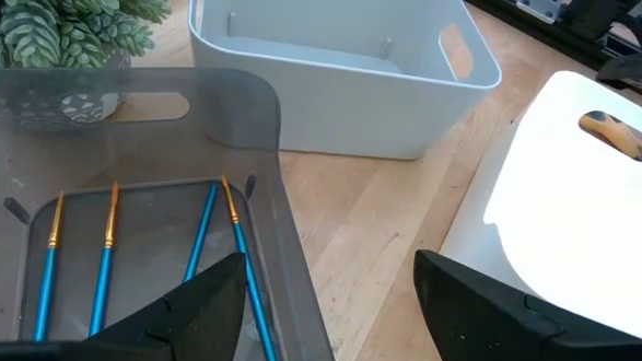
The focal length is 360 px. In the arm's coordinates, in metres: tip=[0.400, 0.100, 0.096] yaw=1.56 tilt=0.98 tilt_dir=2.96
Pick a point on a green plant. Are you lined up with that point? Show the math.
Green plant: pixel (1, 33)
Spot straight below the gripper: (269, 339)
Error right in the image ≈ -0.134 m
Error up in the image ≈ 0.094 m
Image right, in the arm's axes = (cos(yaw), sin(yaw)) = (cos(1.56), sin(1.56)) = (0.011, 1.000)
Image up, in the arm's axes = (-sin(yaw), cos(yaw)) = (-1.000, 0.011)
Move = error right · image right + error up · image up = -0.134 · (0.011, 1.000) + 0.094 · (-1.000, 0.011) = (-0.095, -0.133) m
New position = tip + move = (0.400, 0.100) + (-0.095, -0.133) = (0.305, -0.033) m
Length of the move = √((-0.095)² + (-0.133)²) = 0.163 m
Lined up (within 0.02 m)? 0.163 ≥ 0.02, so no
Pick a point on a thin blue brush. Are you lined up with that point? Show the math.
Thin blue brush: pixel (196, 253)
Spot straight below the gripper: (269, 339)
Error right in the image ≈ -0.044 m
Error up in the image ≈ 0.045 m
Image right, in the arm's axes = (cos(yaw), sin(yaw)) = (cos(1.56), sin(1.56)) = (0.011, 1.000)
Image up, in the arm's axes = (-sin(yaw), cos(yaw)) = (-1.000, 0.011)
Move = error right · image right + error up · image up = -0.044 · (0.011, 1.000) + 0.045 · (-1.000, 0.011) = (-0.045, -0.044) m
New position = tip + move = (0.400, 0.100) + (-0.045, -0.044) = (0.355, 0.056) m
Length of the move = √((-0.045)² + (-0.044)²) = 0.063 m
Lined up (within 0.02 m)? 0.063 ≥ 0.02, so no
